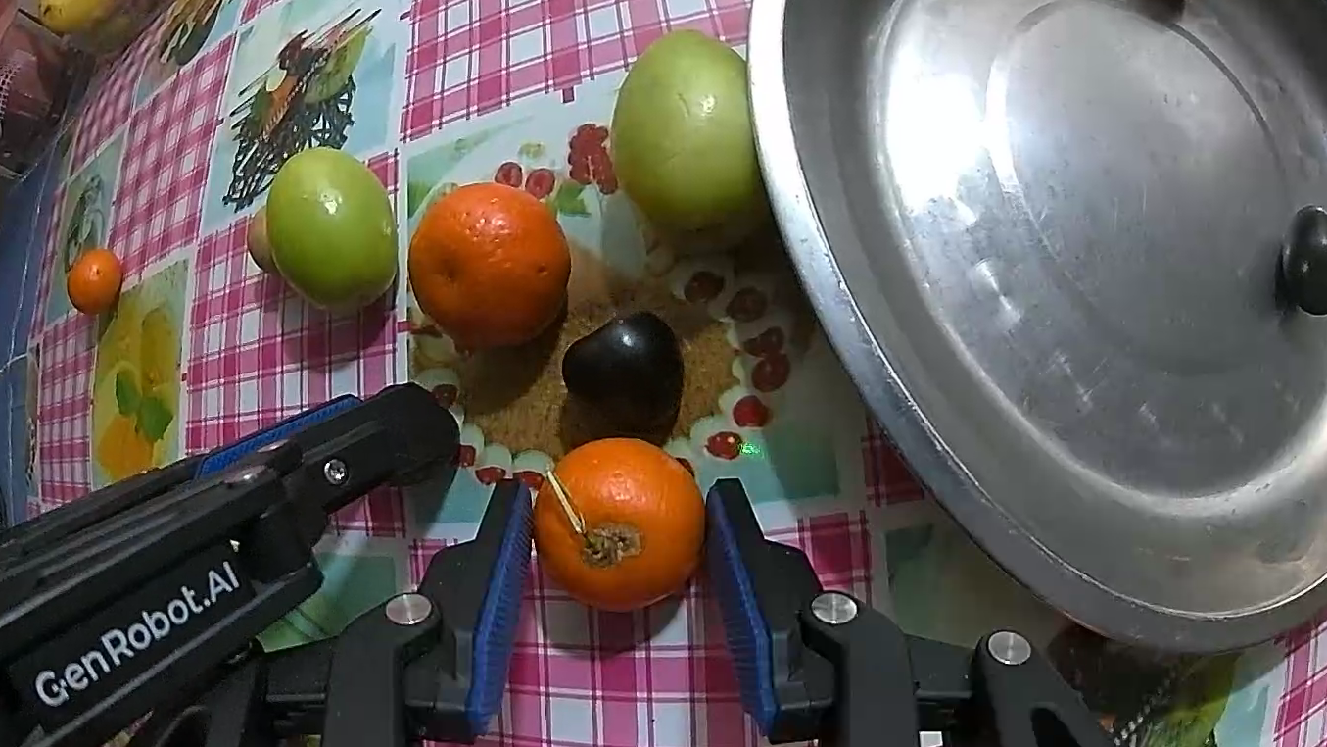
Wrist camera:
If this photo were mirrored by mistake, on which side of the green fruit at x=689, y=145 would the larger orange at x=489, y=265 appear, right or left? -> right
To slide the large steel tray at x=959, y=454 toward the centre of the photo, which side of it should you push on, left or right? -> right
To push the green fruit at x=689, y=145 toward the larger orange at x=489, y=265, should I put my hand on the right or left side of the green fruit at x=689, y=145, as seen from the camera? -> right
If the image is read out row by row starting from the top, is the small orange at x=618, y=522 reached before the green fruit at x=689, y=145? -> no
